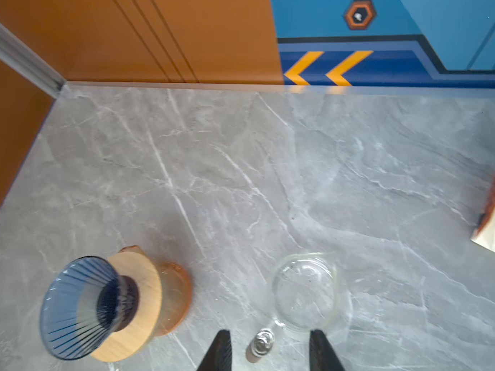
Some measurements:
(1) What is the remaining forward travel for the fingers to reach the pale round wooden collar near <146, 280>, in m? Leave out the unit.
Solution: 0.171
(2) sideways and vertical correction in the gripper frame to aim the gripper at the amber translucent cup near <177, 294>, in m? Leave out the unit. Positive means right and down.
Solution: [-0.138, 0.182]
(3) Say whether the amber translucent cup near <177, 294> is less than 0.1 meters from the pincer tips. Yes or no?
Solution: no
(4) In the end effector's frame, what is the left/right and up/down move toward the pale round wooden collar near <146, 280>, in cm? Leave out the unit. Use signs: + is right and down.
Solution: [-15.7, 12.8]
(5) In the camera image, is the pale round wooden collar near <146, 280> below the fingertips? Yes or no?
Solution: no
